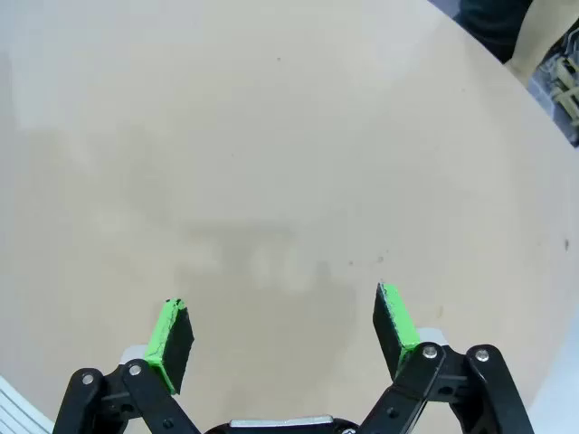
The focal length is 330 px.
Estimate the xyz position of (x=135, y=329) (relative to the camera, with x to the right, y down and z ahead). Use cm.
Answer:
(-12.0, 8.2, 22.5)

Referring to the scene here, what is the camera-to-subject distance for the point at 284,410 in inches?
9.39

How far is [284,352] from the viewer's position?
0.245m

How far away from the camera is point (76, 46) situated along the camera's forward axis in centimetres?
24.1

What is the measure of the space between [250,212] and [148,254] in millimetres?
86

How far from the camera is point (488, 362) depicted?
0.263ft

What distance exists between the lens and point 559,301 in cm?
31.1

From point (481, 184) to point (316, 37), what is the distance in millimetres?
226

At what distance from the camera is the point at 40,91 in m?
0.229

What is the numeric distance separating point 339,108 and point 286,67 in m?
0.062

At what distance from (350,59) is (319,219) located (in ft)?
0.535

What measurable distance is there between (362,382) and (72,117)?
1.127ft

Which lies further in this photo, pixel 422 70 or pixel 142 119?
pixel 422 70

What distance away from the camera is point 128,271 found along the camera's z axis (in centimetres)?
22.9

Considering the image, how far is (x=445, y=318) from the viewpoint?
27.5cm

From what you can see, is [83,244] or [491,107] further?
[491,107]

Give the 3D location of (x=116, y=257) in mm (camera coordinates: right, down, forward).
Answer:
(-135, 26, 229)

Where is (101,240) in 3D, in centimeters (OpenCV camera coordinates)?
(-14.8, 1.4, 22.8)

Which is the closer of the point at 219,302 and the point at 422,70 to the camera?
the point at 219,302

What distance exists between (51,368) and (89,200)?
15.0 cm

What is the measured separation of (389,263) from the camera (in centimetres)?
27.0
